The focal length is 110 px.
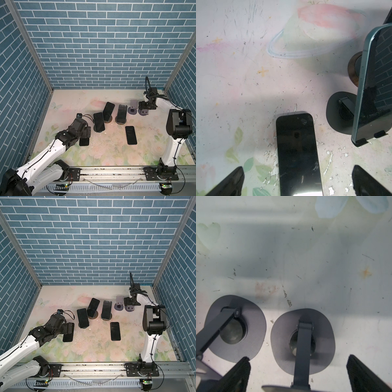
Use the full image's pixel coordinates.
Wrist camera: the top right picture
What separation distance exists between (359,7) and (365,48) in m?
0.300

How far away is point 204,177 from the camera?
0.625 ft

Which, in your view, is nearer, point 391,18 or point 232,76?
point 391,18

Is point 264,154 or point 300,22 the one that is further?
point 300,22

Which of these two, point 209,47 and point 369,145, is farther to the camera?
point 209,47

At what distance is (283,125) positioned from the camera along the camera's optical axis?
208mm

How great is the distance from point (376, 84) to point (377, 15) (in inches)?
11.51

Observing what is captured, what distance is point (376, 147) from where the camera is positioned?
0.664 ft

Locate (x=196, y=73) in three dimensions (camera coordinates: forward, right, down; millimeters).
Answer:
(256, -215, -51)

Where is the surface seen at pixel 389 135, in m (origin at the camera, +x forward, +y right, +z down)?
(0.209, 0.192, 0.070)

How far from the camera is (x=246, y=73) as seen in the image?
25.4cm

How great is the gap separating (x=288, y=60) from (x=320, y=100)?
11.5cm

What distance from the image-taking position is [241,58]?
0.266 m

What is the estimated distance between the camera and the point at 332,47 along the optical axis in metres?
0.274

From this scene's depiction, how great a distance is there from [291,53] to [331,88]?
0.122 m

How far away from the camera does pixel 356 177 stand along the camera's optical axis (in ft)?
0.256

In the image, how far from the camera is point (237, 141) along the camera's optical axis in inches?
8.19

